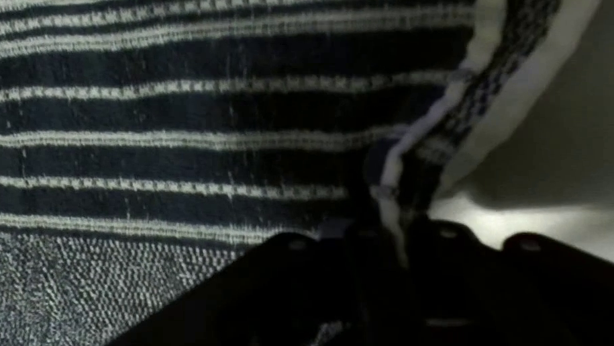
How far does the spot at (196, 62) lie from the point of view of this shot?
approximately 16.4 centimetres
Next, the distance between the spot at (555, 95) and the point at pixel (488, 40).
approximately 3.7 centimetres
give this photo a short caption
striped cloth by a dark gripper
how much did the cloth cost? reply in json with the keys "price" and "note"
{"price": null, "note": "can't tell the price from the photo"}
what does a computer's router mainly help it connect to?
a network or the internet
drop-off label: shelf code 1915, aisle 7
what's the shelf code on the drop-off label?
the shelf code is 1915.
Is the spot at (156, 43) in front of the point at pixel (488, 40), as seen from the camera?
no
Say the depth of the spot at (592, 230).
approximately 16.9 centimetres
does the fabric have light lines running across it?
yes, it does
